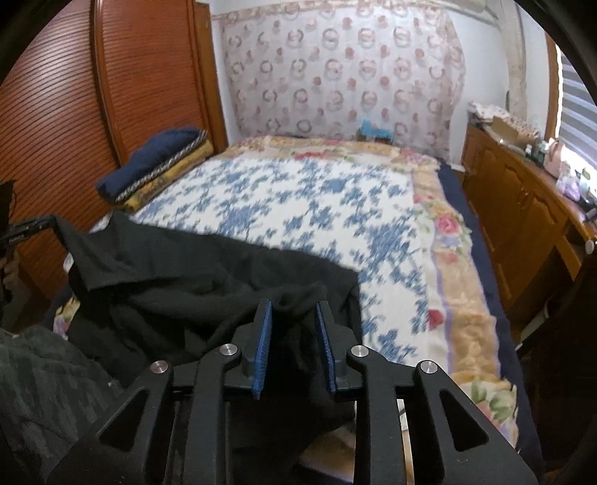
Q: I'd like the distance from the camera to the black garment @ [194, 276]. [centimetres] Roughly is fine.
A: 25 cm
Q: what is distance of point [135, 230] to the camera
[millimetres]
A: 336 mm
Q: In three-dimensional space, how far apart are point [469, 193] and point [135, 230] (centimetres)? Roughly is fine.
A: 222 cm
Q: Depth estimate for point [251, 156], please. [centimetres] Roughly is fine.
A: 132 cm
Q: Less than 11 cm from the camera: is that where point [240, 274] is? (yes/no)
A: no
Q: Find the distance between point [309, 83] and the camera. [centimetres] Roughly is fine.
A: 174 cm
